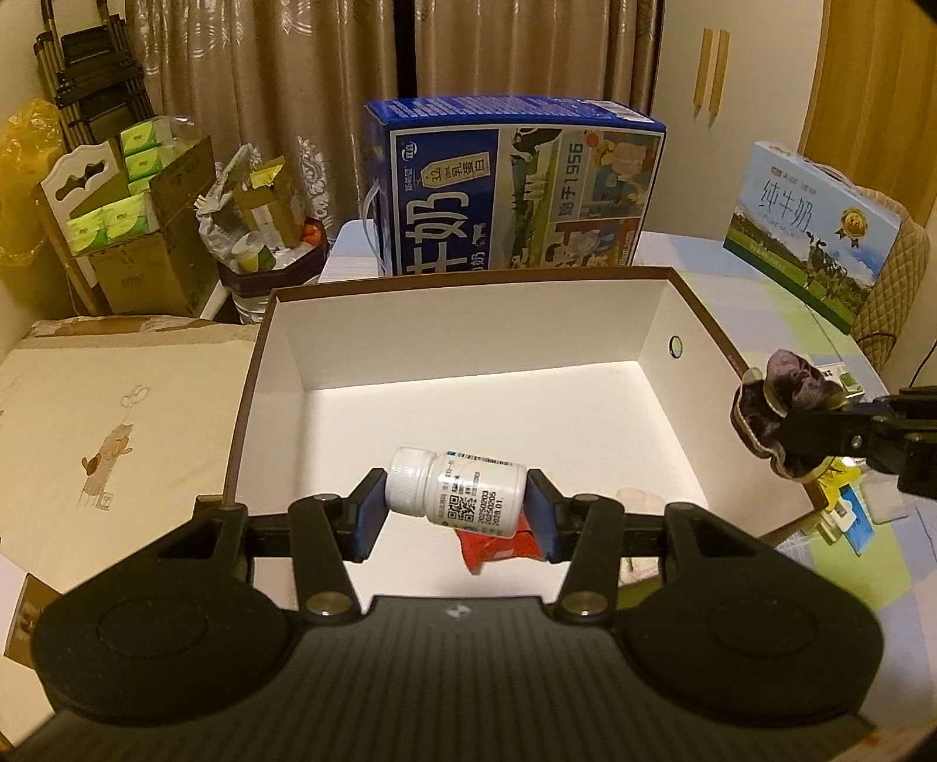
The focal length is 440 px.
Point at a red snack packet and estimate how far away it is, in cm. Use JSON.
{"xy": [479, 548], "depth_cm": 28.2}
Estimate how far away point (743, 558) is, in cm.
6.3
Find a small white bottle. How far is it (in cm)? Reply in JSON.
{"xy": [460, 490], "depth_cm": 13.8}
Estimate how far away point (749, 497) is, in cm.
26.6
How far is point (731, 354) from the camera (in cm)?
28.6
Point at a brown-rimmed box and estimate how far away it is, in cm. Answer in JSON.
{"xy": [603, 379], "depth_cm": 41.9}
